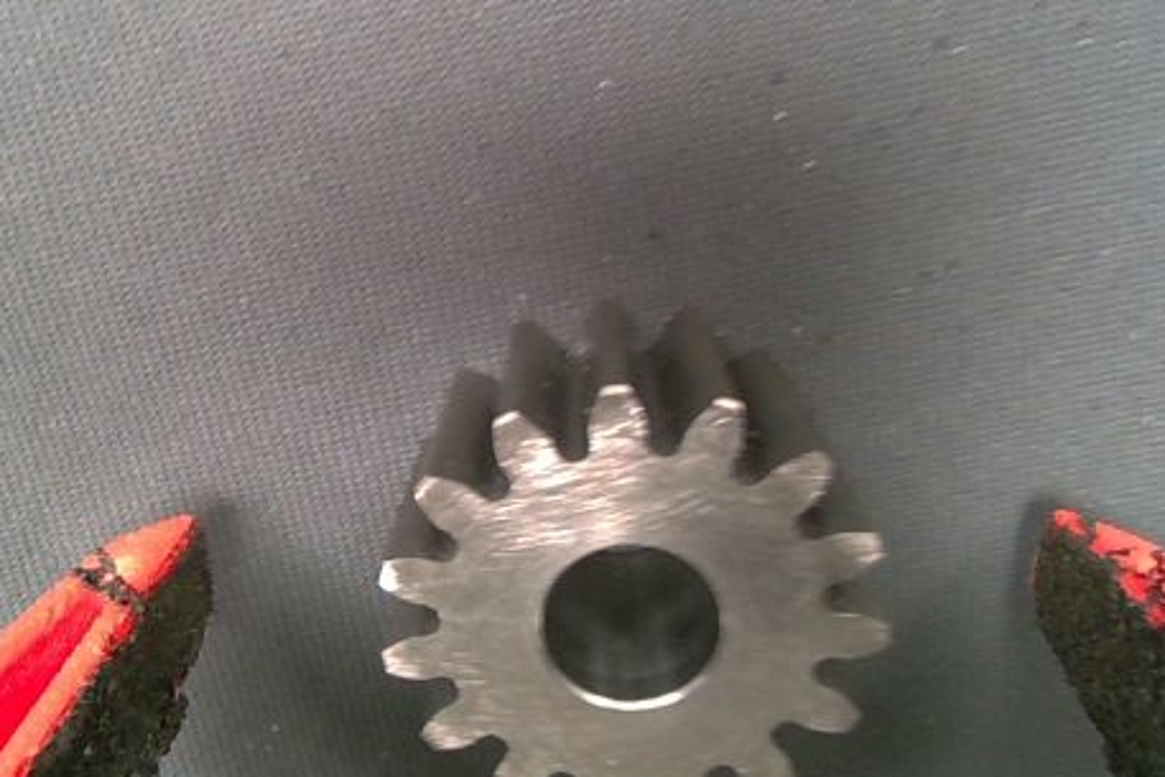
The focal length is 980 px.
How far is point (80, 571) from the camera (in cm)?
8.5
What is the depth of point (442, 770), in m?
0.118
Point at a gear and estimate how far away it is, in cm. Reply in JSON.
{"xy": [630, 597], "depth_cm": 9.6}
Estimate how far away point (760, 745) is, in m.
0.087
